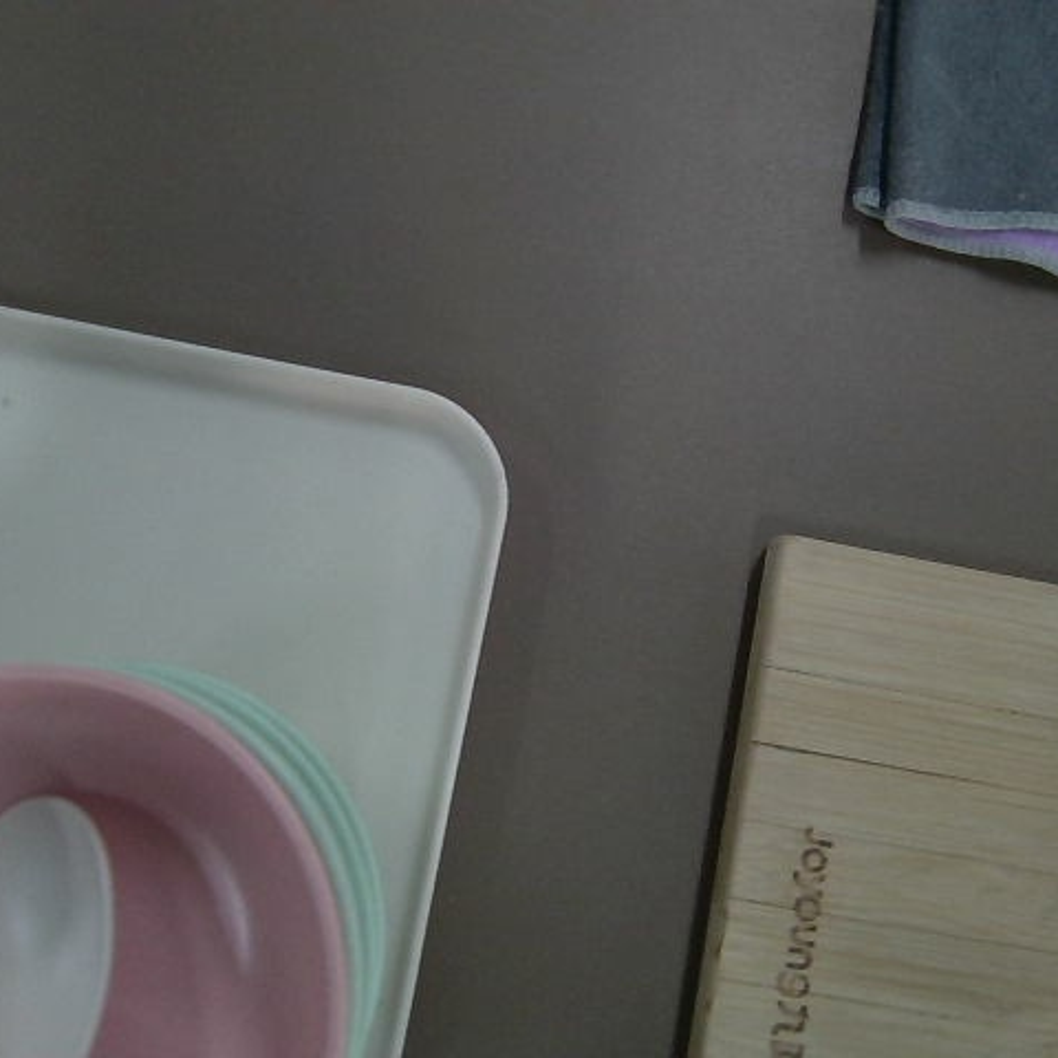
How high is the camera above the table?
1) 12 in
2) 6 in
1

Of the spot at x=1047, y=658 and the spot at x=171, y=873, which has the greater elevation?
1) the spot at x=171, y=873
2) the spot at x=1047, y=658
1

